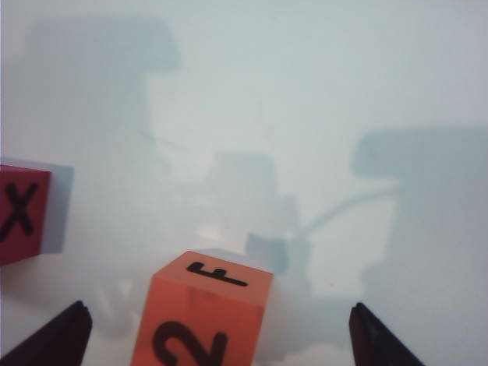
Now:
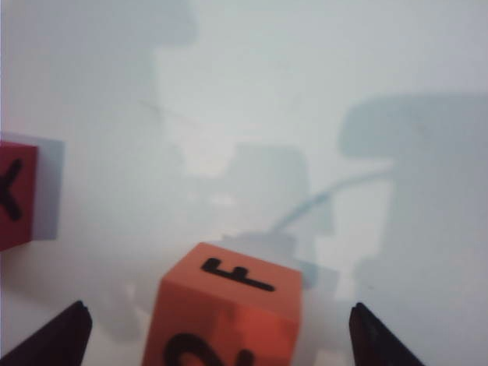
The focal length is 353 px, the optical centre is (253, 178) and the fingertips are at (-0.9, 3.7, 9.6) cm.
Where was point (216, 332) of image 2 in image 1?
[196, 319]
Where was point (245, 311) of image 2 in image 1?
[220, 300]
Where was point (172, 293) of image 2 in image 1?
[161, 287]
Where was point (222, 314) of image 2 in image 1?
[202, 303]
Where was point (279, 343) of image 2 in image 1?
[247, 326]
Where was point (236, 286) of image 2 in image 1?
[215, 282]
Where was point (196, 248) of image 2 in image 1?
[184, 254]
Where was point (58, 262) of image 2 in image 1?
[63, 272]
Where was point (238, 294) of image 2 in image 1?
[216, 288]
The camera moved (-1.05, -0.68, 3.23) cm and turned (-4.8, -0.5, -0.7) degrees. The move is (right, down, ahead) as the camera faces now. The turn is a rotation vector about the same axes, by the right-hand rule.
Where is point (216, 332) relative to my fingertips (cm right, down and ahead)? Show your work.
Match in image 1: (196, 319)
Lens distortion: small
With the camera's turn undone = (196, 319) rotated by (4.8, 0.5, 0.7) degrees = (199, 285)
Disparity in y = 285 − 332 = -47 px
Pixels from centre = 285 − 178 = 107 px
Depth = (focal length × move down − pixels from centre × move ahead) ÷ disparity = (353 × (-0.68) − 107 × 3.23) ÷ (-47) = (-240.04 − 345.61) ÷ (-47) = -585.65 ÷ (-47) = 12.5 cm
Right of the camera = (x − centre x) × depth ÷ focal length = (216 − 253) × 12.5 ÷ 353 = -1.3 cm
Down from the camera = (y − centre y) × depth ÷ focal length = (332 − 178) × 12.5 ÷ 353 = 5.5 cm
From the fingertips = (right, down, depth) − fingertips = (-1.3, 5.5, 12.5) − (-0.9, 3.7, 9.6) = (-0.4, 1.8, 2.9) cm
Would the fingertips close on that exact spot? no
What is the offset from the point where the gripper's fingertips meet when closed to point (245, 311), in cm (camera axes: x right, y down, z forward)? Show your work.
Match in image 1: (220, 300)
Lens distortion: small
With the camera's turn undone = (220, 300) rotated by (4.8, 0.5, 0.7) degrees = (223, 267)
Disparity in y = 267 − 311 = -44 px
Pixels from centre = 267 − 178 = 89 px
Depth = (focal length × move down − pixels from centre × move ahead) ÷ disparity = (353 × (-0.68) − 89 × 3.23) ÷ (-44) = (-240.04 − 287.47) ÷ (-44) = -527.51 ÷ (-44) = 12.0 cm
Right of the camera = (x − centre x) × depth ÷ focal length = (245 − 253) × 12.0 ÷ 353 = -0.3 cm
Down from the camera = (y − centre y) × depth ÷ focal length = (311 − 178) × 12.0 ÷ 353 = 4.5 cm
From the fingertips = (right, down, depth) − fingertips = (-0.3, 4.5, 12.0) − (-0.9, 3.7, 9.6) = (0.6, 0.8, 2.4) cm
Would the fingertips close on that exact spot? no
